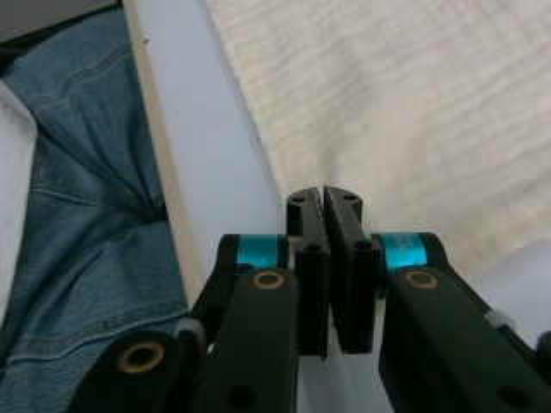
More than 7 cm between the camera and the surface at (357, 114)? True or false?
True

More than 18 cm between the camera and the surface at (519, 262)? True or false?
False

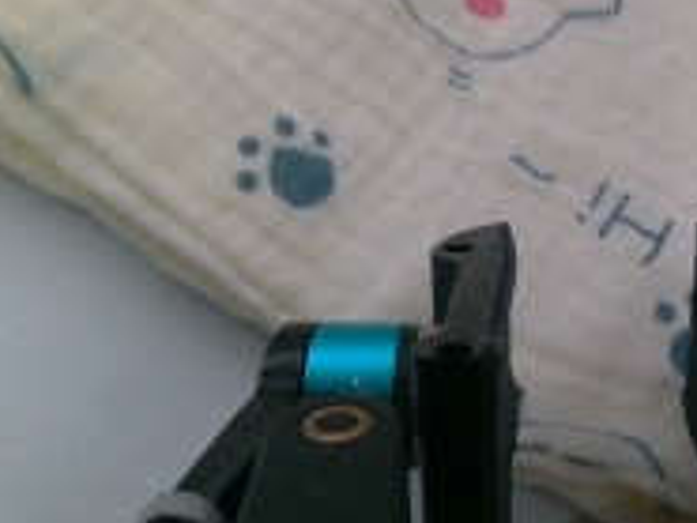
More than 6 cm between the camera and the surface at (314, 310)? True or false?
True

More than 8 cm between the camera and the surface at (536, 517)? True or false?
True

